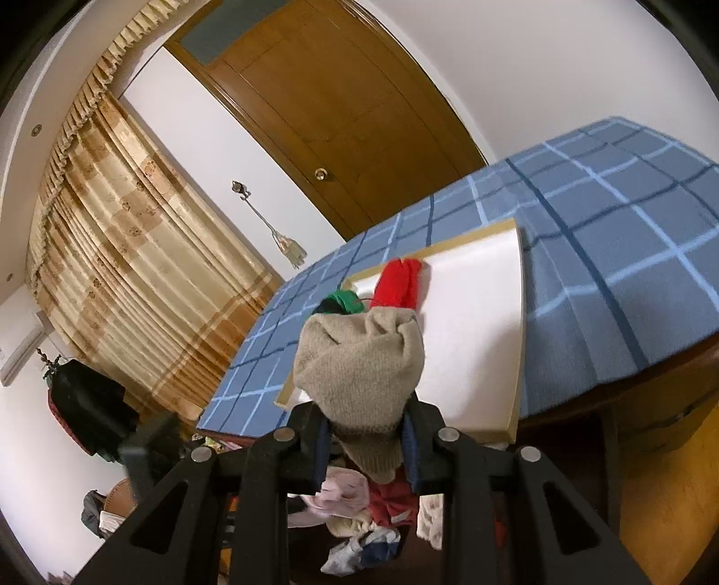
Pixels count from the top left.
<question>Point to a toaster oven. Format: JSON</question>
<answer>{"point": null}</answer>
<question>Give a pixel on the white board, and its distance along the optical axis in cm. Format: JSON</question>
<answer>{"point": [471, 337], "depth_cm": 25}</answer>
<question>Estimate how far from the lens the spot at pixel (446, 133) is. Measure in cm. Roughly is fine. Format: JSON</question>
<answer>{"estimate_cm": 116}</answer>
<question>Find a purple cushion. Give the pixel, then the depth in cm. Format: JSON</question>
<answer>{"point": null, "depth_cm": null}</answer>
